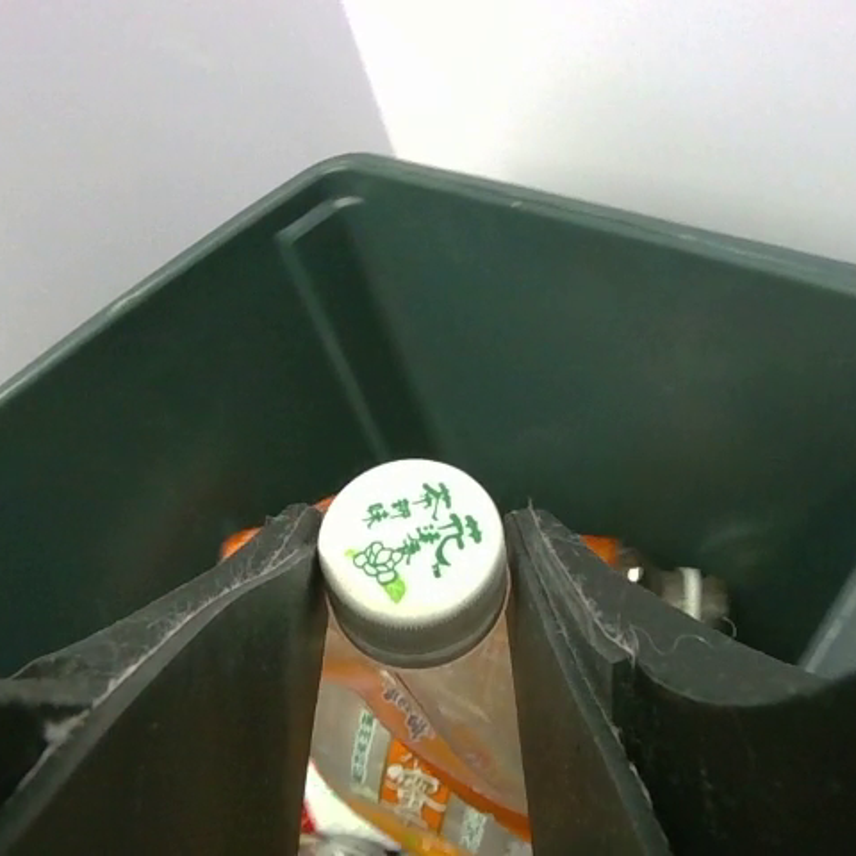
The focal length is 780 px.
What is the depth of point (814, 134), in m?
0.24
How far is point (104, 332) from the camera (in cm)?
29.2
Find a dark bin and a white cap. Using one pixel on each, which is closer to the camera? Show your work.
Dark bin: pixel (744, 400), depth ≈ 23.7 cm
White cap: pixel (412, 535), depth ≈ 11.7 cm
Compare the depths: 11.7 < 23.7
Closer: white cap
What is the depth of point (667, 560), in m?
0.33
